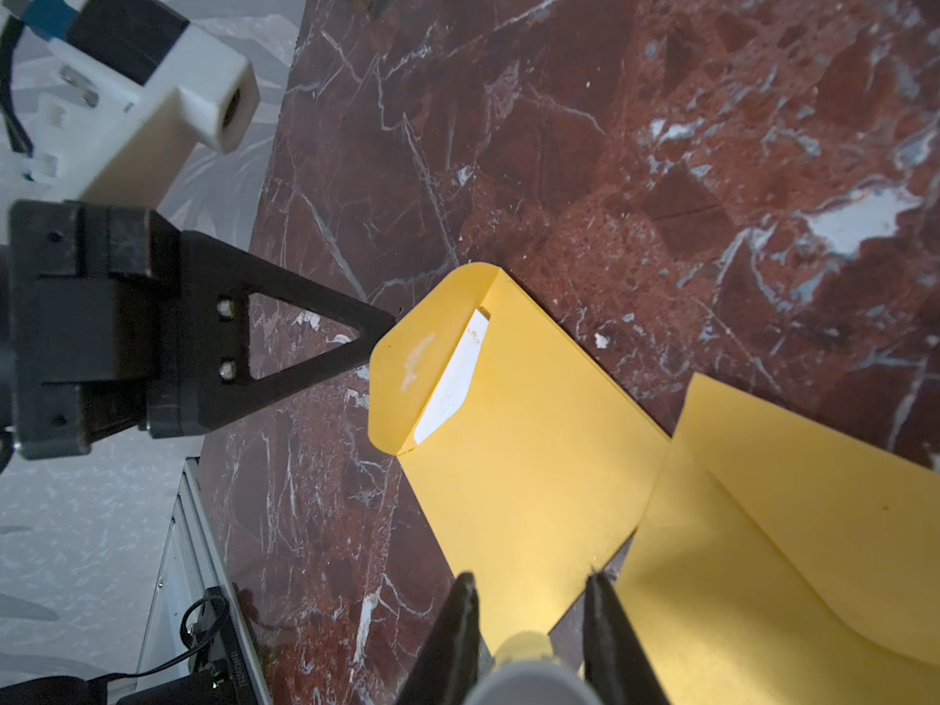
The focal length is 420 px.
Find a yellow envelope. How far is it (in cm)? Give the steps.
Pixel: (532, 475)
Endpoints: (381, 341), (602, 565)
Size in pixels = √((602 − 381)² + (565 − 341)²) = 315 px
Physical size ≈ 12.7 cm
Depth = focal length × physical size / size in pixels = 420 × 12.7 / 315 = 16.9 cm
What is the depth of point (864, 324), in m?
0.104
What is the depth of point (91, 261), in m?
0.117
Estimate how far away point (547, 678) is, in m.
0.067
